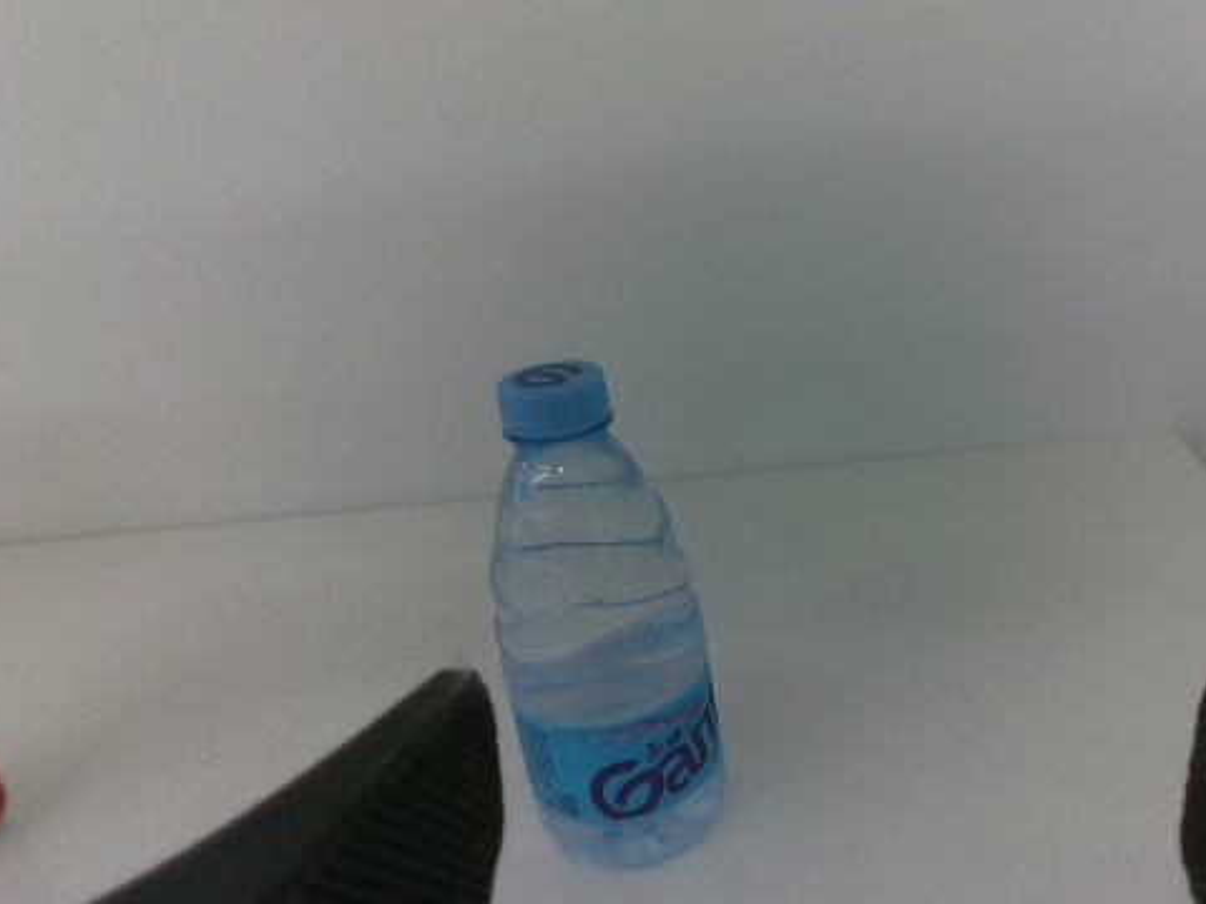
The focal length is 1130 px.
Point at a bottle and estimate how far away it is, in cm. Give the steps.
Location: (596, 606)
Endpoints: (499, 633), (693, 594)
Size in the image = √((693 − 499)² + (633 − 594)²) = 198 px
Physical size ≈ 6.2 cm
Distance = focal length × physical size / size in the image = 1130 × 6.2 / 198 = 35.4 cm
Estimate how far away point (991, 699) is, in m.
0.438
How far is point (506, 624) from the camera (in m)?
0.352
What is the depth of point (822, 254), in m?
0.615
